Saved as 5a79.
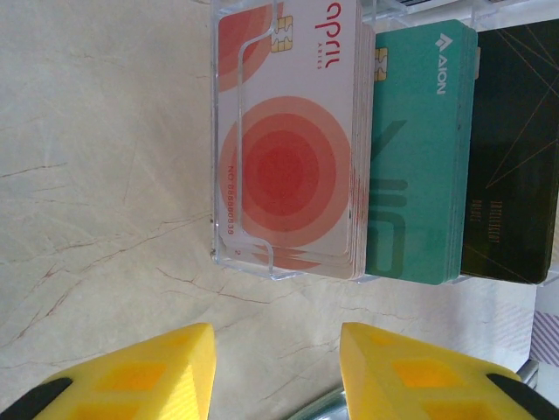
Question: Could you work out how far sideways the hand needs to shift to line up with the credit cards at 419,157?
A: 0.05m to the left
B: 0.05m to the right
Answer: B: 0.05m to the right

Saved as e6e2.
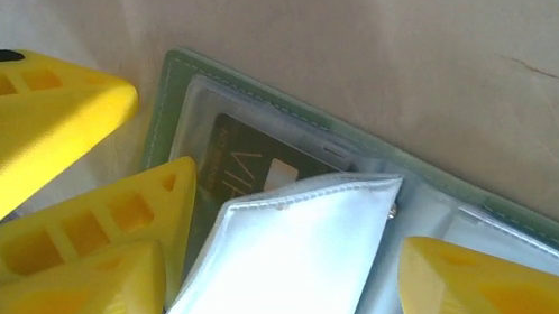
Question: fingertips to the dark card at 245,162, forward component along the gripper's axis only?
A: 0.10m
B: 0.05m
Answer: B: 0.05m

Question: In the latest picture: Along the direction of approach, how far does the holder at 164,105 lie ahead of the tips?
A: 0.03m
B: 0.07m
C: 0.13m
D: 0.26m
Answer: B: 0.07m

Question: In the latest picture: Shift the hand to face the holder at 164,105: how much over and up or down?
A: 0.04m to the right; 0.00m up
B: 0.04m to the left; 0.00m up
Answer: B: 0.04m to the left; 0.00m up

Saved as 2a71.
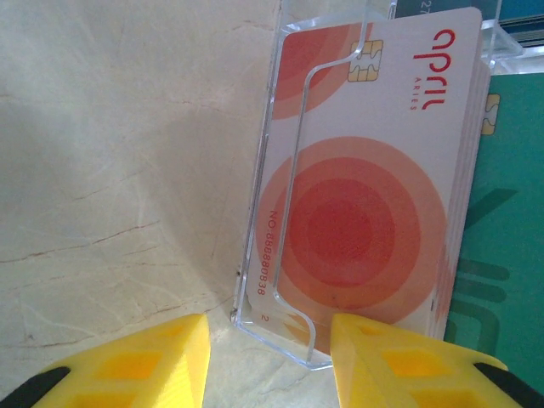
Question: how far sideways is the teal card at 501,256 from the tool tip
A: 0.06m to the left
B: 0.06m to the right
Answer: B: 0.06m to the right

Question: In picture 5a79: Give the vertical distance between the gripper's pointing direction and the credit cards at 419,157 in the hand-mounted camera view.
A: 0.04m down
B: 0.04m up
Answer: B: 0.04m up

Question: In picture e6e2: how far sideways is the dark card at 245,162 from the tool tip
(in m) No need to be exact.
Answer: 0.01m to the left

